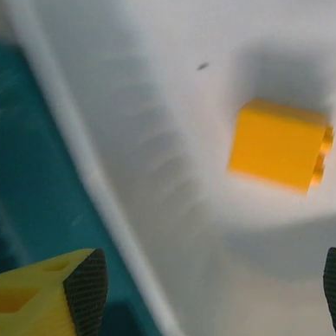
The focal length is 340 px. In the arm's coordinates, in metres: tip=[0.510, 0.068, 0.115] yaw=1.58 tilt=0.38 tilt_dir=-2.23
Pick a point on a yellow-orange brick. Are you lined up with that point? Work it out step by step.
Yellow-orange brick: at (278, 155)
Going straight down, the gripper lands at: (260, 179)
Offset right in the image ≈ 0.007 m
Offset up in the image ≈ 0.013 m
Image right, in the arm's axes = (cos(yaw), sin(yaw)) = (cos(1.58), sin(1.58)) = (-0.009, 1.000)
Image up, in the arm's axes = (-sin(yaw), cos(yaw)) = (-1.000, -0.009)
Move = offset right × image right + offset up × image up = 0.007 × (-0.009, 1.000) + 0.013 × (-1.000, -0.009) = (-0.013, 0.007) m
New position = tip + move = (0.510, 0.068) + (-0.013, 0.007) = (0.497, 0.075) m
Distance to move = √((-0.013)² + 0.007²) = 0.015 m
Lined up (within 0.02 m)? 0.015 < 0.02, so yes
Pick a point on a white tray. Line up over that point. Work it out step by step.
White tray: at (139, 58)
Going straight down, the gripper lands at: (260, 179)
Offset right in the image ≈ -0.072 m
Offset up in the image ≈ 0.057 m
Image right, in the arm's axes = (cos(yaw), sin(yaw)) = (cos(1.58), sin(1.58)) = (-0.009, 1.000)
Image up, in the arm's axes = (-sin(yaw), cos(yaw)) = (-1.000, -0.009)
Move = offset right × image right + offset up × image up = -0.072 × (-0.009, 1.000) + 0.057 × (-1.000, -0.009) = (-0.056, -0.073) m
New position = tip + move = (0.510, 0.068) + (-0.056, -0.073) = (0.454, -0.005) m
Distance to move = √((-0.056)² + (-0.073)²) = 0.092 m
Lined up to begin with (within 0.02 m)? 0.092 ≥ 0.02, so no
